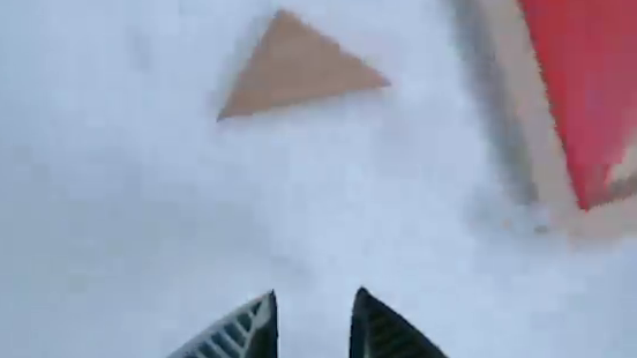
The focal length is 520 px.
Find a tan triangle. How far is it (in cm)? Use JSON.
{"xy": [295, 62], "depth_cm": 13.8}
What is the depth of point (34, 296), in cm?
17.4
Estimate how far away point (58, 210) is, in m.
0.16
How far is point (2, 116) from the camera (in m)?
0.16
